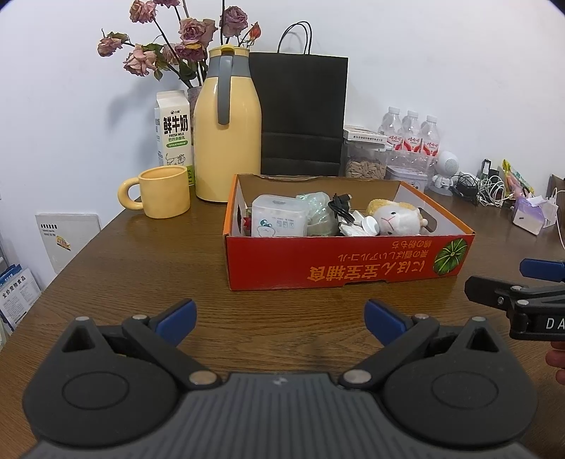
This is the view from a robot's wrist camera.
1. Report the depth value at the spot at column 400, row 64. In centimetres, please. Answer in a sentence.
The depth of the spot at column 400, row 64 is 57.7 centimetres.
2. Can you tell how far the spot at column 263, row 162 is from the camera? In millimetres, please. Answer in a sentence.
The range from the camera to the spot at column 263, row 162 is 618 millimetres.
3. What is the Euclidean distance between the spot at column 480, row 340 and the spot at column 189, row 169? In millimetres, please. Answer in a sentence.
Going straight from the spot at column 480, row 340 to the spot at column 189, row 169 covers 620 millimetres.
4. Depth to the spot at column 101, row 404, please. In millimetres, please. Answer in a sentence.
From the viewpoint of this photo, the spot at column 101, row 404 is 40 millimetres away.
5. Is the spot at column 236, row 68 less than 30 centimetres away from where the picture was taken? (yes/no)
no
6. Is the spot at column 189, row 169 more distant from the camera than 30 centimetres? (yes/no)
yes
